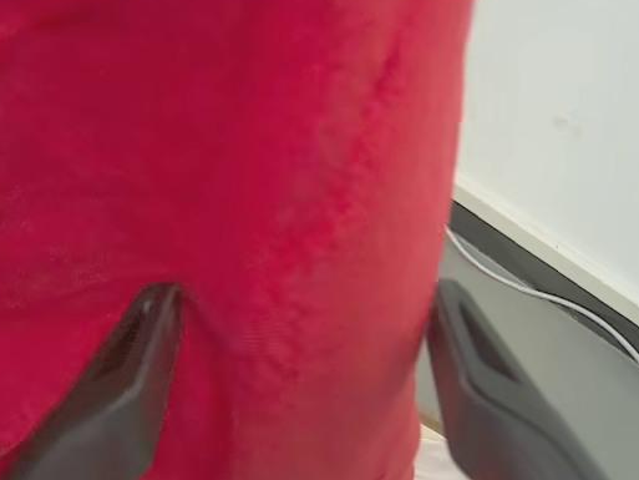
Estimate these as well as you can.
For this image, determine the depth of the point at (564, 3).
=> ~564 mm
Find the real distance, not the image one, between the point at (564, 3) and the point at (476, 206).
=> ~237 mm
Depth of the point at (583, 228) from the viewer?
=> ~652 mm
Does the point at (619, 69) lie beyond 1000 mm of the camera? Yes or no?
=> no
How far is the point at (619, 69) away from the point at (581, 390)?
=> ~307 mm
